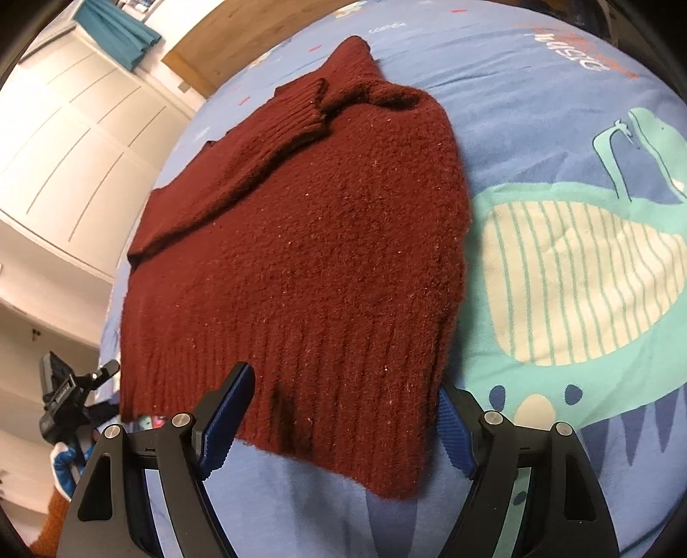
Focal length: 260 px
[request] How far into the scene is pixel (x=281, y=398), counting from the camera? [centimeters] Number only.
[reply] 12.8
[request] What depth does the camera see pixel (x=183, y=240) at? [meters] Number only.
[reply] 0.273
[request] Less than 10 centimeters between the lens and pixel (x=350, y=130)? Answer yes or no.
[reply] no
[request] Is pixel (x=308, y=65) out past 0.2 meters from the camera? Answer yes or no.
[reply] yes
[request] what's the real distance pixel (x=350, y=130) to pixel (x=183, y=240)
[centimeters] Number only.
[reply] 22.8
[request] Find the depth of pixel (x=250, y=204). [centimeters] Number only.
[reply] 20.4
